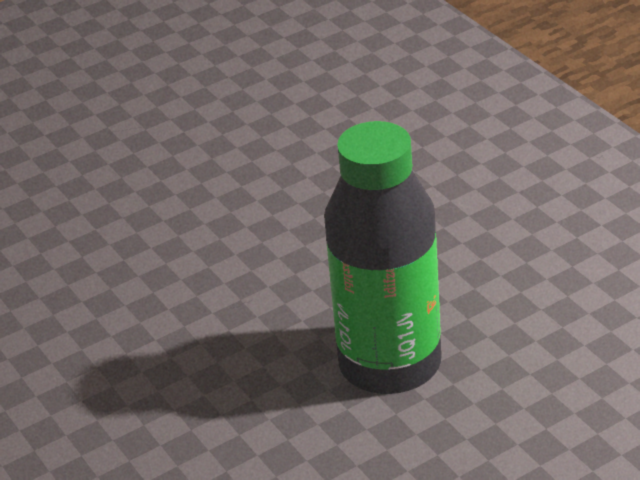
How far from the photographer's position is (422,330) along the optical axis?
74.0 cm

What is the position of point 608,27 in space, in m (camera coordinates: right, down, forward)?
(0.450, -0.331, 2.674)

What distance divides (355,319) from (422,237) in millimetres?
50

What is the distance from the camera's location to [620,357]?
2.504 ft

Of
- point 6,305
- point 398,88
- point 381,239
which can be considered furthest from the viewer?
point 398,88

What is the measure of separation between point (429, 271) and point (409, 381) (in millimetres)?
57

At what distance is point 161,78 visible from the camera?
3.178 ft

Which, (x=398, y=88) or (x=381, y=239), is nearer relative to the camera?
(x=381, y=239)

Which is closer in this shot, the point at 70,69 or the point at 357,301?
the point at 357,301

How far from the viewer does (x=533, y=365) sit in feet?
2.505

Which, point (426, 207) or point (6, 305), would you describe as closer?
point (426, 207)

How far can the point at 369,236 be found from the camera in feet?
2.308

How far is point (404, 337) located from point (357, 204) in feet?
0.228

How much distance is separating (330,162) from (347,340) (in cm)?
16.9

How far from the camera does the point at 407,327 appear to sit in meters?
0.734

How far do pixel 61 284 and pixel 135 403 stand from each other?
0.316ft

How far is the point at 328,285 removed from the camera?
32.17 inches

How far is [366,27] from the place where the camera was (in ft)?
3.260

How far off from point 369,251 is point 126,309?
0.159 m

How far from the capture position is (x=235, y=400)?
761 mm

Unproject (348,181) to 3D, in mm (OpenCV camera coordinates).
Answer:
(12, -24, 700)

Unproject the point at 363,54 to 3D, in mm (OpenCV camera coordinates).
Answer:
(25, -105, 972)

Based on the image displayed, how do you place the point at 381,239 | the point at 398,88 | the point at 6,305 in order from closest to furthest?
the point at 381,239 < the point at 6,305 < the point at 398,88
